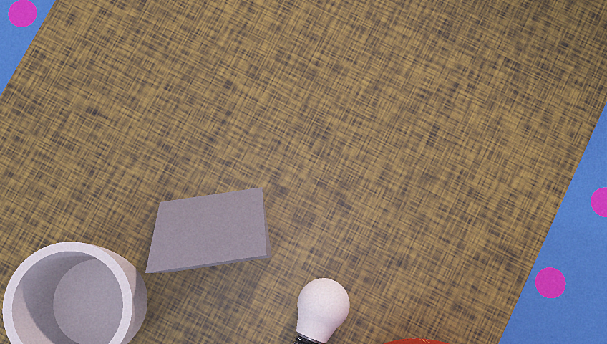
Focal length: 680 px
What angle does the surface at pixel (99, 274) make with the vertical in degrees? 90°
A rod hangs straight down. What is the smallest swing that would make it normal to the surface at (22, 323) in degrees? 88°
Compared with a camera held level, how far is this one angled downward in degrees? 82°
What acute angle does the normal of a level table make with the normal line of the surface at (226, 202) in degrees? 54°
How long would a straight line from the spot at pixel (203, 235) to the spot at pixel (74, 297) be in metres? 0.087 m
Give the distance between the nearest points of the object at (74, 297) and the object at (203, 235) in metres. 0.010 m
